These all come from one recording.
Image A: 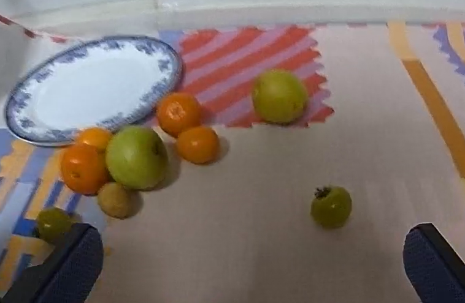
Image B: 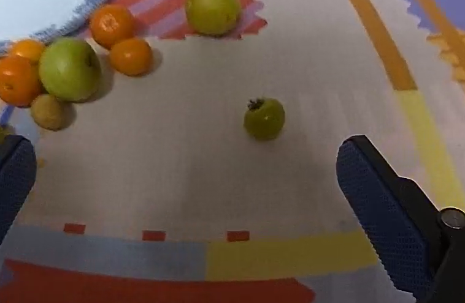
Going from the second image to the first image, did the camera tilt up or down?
up
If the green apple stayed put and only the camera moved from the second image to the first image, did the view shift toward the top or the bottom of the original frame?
the top
